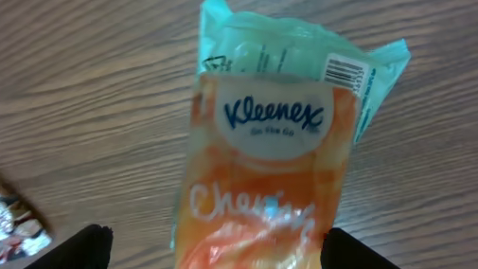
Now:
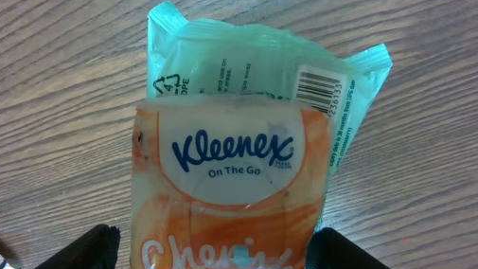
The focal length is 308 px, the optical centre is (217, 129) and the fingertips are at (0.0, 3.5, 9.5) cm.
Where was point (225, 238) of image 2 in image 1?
[260, 189]
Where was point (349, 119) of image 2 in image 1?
[369, 102]
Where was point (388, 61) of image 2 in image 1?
[407, 55]
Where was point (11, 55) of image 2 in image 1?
[64, 43]
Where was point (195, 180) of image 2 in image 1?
[240, 136]
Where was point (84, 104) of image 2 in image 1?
[124, 90]
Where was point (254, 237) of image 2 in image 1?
[284, 190]
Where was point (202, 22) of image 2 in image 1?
[245, 14]
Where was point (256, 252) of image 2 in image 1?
[284, 203]
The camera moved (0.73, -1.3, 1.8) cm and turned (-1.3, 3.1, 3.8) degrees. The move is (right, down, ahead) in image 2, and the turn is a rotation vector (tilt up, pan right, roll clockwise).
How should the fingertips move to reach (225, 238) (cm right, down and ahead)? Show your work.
In image 1: (260, 189)
Lens distortion: small
With the camera's turn undone = (260, 189) rotated by (1.3, -3.1, -3.8) degrees = (247, 179)
Parallax in y = 179 - 238 = -59 px
Pixels from centre = 179 - 129 = 50 px
Depth = (focal length * move down - pixels from centre * move ahead) / parallax = (308 * (-1.3) - 50 * 1.8) / (-59) = (-400.4 - 90) / (-59) = -490.4 / (-59) = 8.3 cm
Right of the camera = (x - centre x) * depth / focal length = (225 - 217) * 8.3 / 308 = 0.2 cm
Down from the camera = (y - centre y) * depth / focal length = (238 - 129) * 8.3 / 308 = 2.9 cm
From the fingertips = (right, down, depth) - fingertips = (0.2, 2.9, 8.3) - (0.0, 3.5, 9.5) = (0.2, -0.6, -1.2) cm
Is that point where the fingertips would close? yes
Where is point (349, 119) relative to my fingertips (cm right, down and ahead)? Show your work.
In image 1: (369, 102)
Lens distortion: small
With the camera's turn undone = (369, 102) rotated by (1.3, -3.1, -3.8) degrees = (347, 86)
Parallax in y = 86 - 119 = -33 px
Pixels from centre = 86 - 129 = -43 px
Depth = (focal length * move down - pixels from centre * move ahead) / parallax = (308 * (-1.3) - (-43) * 1.8) / (-33) = (-400.4 - (-77.4)) / (-33) = -323 / (-33) = 9.8 cm
Right of the camera = (x - centre x) * depth / focal length = (349 - 217) * 9.8 / 308 = 4.2 cm
Down from the camera = (y - centre y) * depth / focal length = (119 - 129) * 9.8 / 308 = -0.3 cm
From the fingertips = (right, down, depth) - fingertips = (4.2, -0.3, 9.8) - (0.0, 3.5, 9.5) = (4.2, -3.8, 0.3) cm
Is that point where the fingertips would close? no
